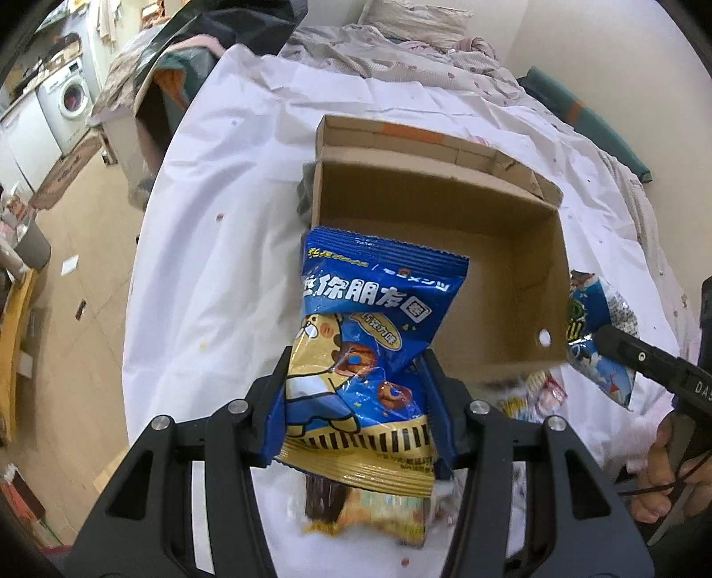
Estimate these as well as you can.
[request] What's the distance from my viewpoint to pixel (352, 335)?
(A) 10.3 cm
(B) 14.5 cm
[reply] A
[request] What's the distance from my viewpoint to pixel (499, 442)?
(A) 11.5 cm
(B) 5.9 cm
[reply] B
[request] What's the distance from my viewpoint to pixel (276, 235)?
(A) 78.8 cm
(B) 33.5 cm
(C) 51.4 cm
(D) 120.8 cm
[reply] B
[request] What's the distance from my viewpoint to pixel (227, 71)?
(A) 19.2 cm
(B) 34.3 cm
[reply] B
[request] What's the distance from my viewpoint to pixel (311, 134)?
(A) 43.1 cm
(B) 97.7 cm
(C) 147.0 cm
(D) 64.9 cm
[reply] A
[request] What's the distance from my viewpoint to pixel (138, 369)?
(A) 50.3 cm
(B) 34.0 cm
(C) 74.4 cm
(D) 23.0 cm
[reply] D
